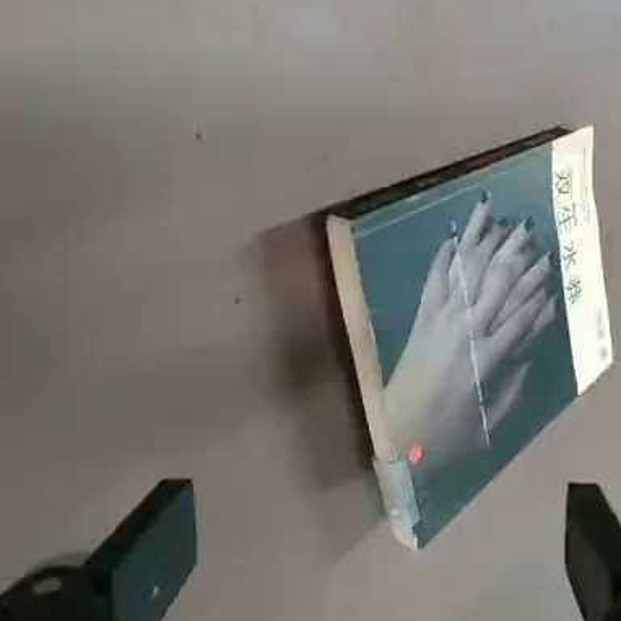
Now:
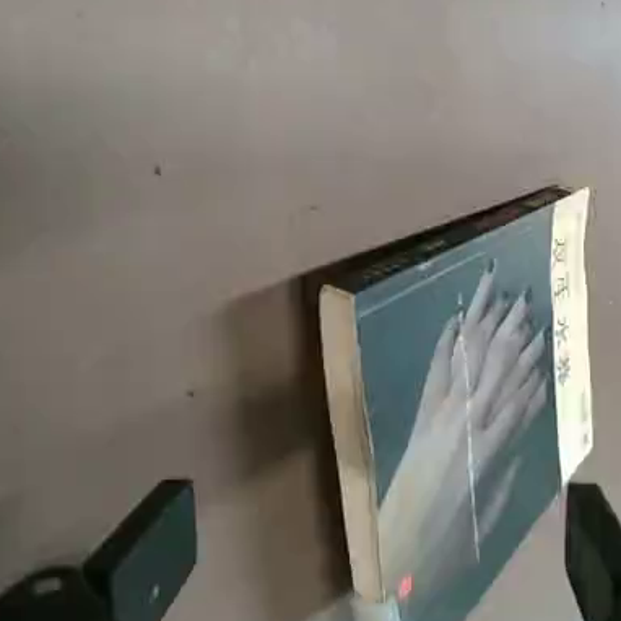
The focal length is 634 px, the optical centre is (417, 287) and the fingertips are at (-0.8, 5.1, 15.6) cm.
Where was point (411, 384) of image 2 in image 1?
[410, 295]
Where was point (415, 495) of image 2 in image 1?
[419, 383]
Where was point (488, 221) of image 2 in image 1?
[482, 160]
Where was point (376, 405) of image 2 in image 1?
[376, 308]
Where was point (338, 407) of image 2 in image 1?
[349, 311]
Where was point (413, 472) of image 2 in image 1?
[416, 364]
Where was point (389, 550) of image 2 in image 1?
[397, 424]
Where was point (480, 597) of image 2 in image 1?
[493, 475]
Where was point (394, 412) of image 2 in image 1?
[393, 315]
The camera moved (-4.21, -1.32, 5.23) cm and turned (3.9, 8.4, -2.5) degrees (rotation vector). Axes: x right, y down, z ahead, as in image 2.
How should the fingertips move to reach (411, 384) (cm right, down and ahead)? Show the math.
In image 1: (410, 295)
Lens distortion: small
With the camera's turn undone = (410, 295) rotated by (-3.9, -8.4, 2.5) degrees = (315, 336)
Disparity in x = 315 - 411 = -96 px
Pixels from centre = 315 - 417 = -102 px
Depth = (focal length * move right - pixels from centre * move ahead) / disparity = (634 * (-4.21) - (-102) * 5.23) / (-96) = (-2669.14 - (-533.46)) / (-96) = -2135.68 / (-96) = 22.2 cm
Right of the camera = (x - centre x) * depth / focal length = (411 - 417) * 22.2 / 634 = -0.2 cm
Down from the camera = (y - centre y) * depth / focal length = (384 - 287) * 22.2 / 634 = 3.4 cm
From the fingertips = (right, down, depth) - fingertips = (-0.2, 3.4, 22.2) - (-0.8, 5.1, 15.6) = (0.6, -1.7, 6.6) cm
Is that point where the fingertips would close? no
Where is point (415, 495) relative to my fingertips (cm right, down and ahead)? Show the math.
In image 1: (419, 383)
Lens distortion: small
With the camera's turn undone = (419, 383) rotated by (-3.9, -8.4, 2.5) degrees = (320, 427)
Disparity in x = 320 - 415 = -95 px
Pixels from centre = 320 - 417 = -97 px
Depth = (focal length * move right - pixels from centre * move ahead) / disparity = (634 * (-4.21) - (-97) * 5.23) / (-95) = (-2669.14 - (-507.31)) / (-95) = -2161.83 / (-95) = 22.8 cm
Right of the camera = (x - centre x) * depth / focal length = (415 - 417) * 22.8 / 634 = -0.1 cm
Down from the camera = (y - centre y) * depth / focal length = (495 - 287) * 22.8 / 634 = 7.5 cm
From the fingertips = (right, down, depth) - fingertips = (-0.1, 7.5, 22.8) - (-0.8, 5.1, 15.6) = (0.7, 2.4, 7.2) cm
Is that point where the fingertips would close? no
